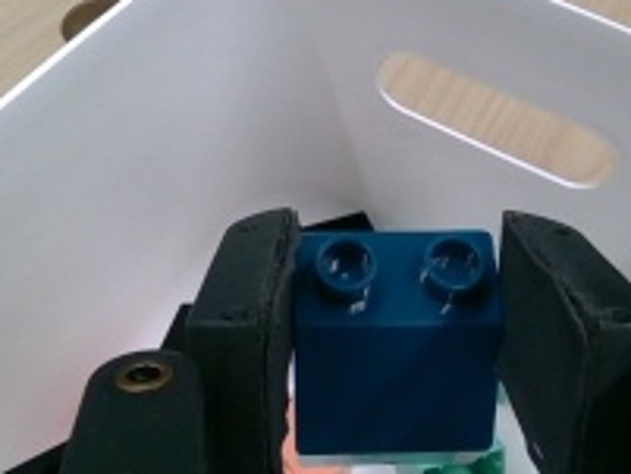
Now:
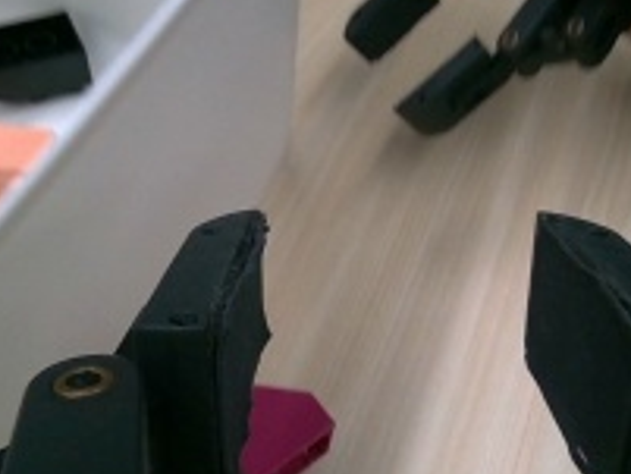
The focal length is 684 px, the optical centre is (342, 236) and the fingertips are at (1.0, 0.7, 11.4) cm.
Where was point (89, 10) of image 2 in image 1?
[391, 212]
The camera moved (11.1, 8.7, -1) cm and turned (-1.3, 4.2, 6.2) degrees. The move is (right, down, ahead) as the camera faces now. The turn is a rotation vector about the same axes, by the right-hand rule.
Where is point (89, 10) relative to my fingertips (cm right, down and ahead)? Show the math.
Same point in image 1: (391, 212)
Lens distortion: small
With the camera's turn undone = (391, 212) rotated by (1.3, -4.2, -6.2) degrees = (337, 194)
Disparity in x = 337 - 89 = 248 px
Pixels from centre = 337 - 342 = -5 px
Depth = (focal length * move right - pixels from centre * move ahead) / disparity = (684 * 11.1 - (-5) * (-1)) / 248 = (7592.4 - 5) / 248 = 7587.4 / 248 = 30.6 cm
Right of the camera = (x - centre x) * depth / focal length = (89 - 342) * 30.6 / 684 = -11.3 cm
Down from the camera = (y - centre y) * depth / focal length = (10 - 236) * 30.6 / 684 = -10.1 cm
From the fingertips = (right, down, depth) - fingertips = (-11.3, -10.1, 30.6) - (1.0, 0.7, 11.4) = (-12.3, -10.8, 19.2) cm
Would closing now pinch that exact spot? no
